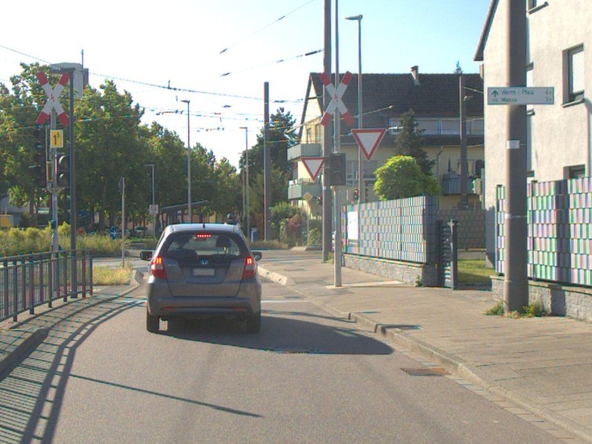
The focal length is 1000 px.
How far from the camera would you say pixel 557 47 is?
27594mm

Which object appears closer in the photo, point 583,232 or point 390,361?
point 390,361

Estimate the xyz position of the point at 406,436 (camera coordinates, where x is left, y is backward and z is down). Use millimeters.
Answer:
(-819, -7560, 1525)

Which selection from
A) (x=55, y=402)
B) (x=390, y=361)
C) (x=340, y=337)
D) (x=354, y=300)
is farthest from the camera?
(x=354, y=300)

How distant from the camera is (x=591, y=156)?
85.6 feet

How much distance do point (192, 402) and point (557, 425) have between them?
9.86 feet

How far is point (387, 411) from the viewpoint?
8.51 metres

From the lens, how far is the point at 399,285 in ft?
75.5

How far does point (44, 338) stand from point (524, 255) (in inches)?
282

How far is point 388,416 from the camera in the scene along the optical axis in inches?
329

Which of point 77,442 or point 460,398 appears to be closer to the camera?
point 77,442

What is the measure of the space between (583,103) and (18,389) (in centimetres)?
2038

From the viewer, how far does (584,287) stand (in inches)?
556

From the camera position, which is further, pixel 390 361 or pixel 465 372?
pixel 390 361

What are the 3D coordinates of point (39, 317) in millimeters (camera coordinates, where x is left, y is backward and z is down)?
(4147, -15797, 1480)

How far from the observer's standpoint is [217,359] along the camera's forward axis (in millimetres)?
11522

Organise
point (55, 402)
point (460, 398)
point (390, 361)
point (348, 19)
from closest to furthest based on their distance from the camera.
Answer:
point (55, 402)
point (460, 398)
point (390, 361)
point (348, 19)

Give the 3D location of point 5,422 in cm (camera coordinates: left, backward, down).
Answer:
(228, -764, 150)

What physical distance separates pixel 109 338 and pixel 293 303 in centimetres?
671

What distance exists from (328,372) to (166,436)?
3.73 metres

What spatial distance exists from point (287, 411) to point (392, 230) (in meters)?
17.3

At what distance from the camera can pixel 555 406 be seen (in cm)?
879

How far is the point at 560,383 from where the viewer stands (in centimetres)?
967
